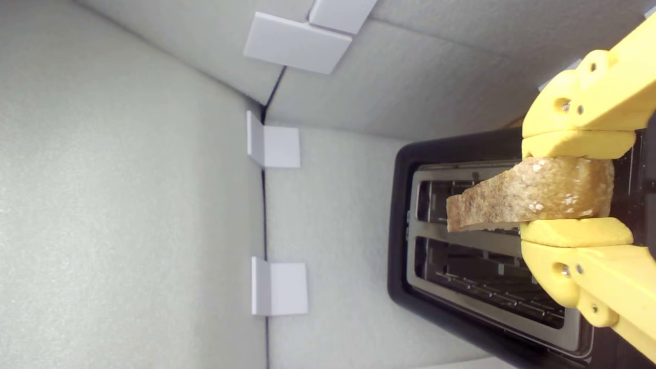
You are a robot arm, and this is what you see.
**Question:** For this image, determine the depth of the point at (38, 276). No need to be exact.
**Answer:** About 31 centimeters from the camera.

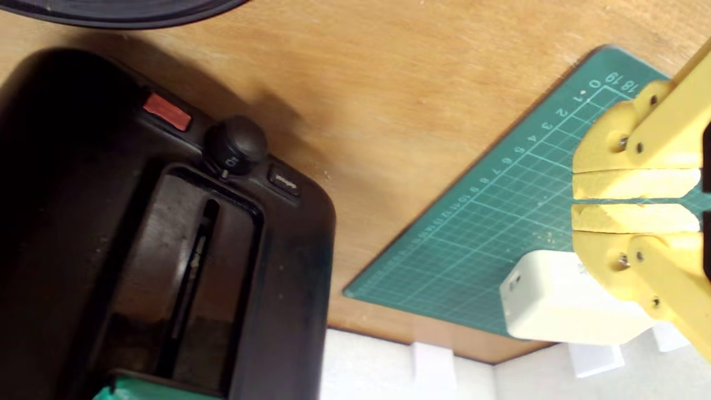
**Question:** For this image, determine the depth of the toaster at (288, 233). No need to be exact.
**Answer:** About 31 centimeters from the camera.

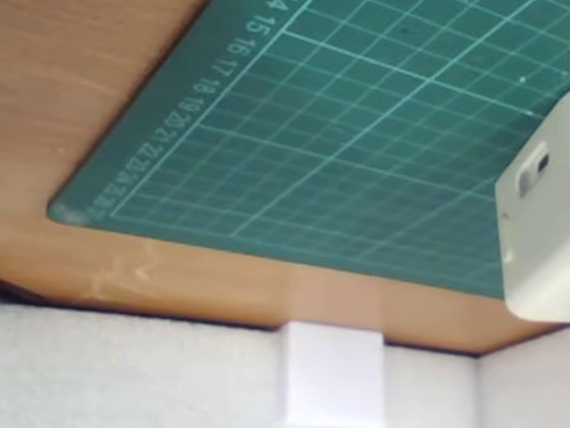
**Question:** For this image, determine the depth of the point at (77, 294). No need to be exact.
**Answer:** About 55 centimeters from the camera.

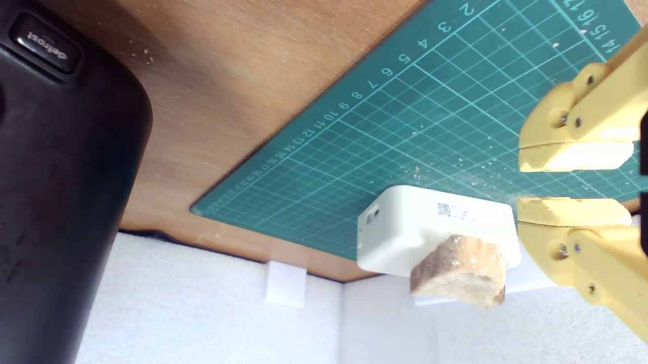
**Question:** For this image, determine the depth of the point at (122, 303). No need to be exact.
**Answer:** About 52 centimeters from the camera.

